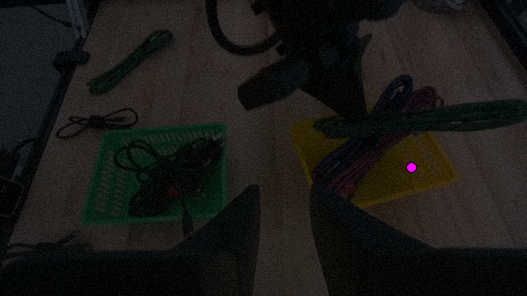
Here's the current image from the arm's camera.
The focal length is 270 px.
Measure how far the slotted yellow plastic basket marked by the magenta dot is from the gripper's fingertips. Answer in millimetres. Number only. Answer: 282
